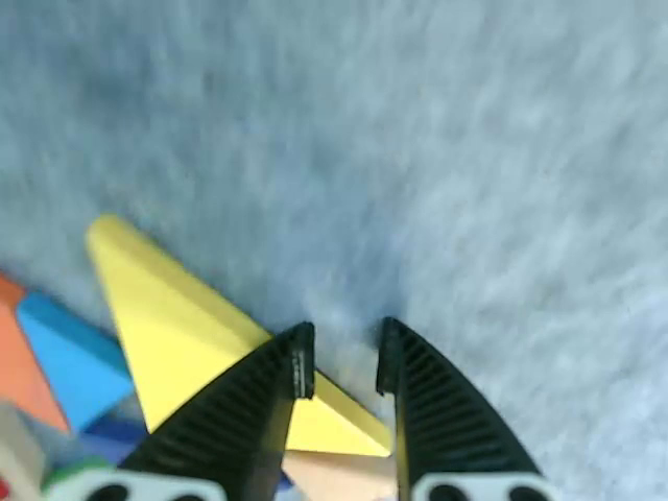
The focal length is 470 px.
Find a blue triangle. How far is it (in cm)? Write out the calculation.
Pixel: (81, 362)
Opposite edges: (51, 300), (107, 410)
Size in pixels = √((107 - 51)² + (410 - 300)²) = 123 px
Physical size ≈ 3.5 cm
Depth = focal length · physical size / size in pixels = 470 · 3.5 / 123 = 13.4 cm
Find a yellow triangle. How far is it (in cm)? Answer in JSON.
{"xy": [182, 333], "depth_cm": 11.3}
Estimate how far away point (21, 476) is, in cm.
15.3
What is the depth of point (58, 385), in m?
0.13
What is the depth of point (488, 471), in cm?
7.8
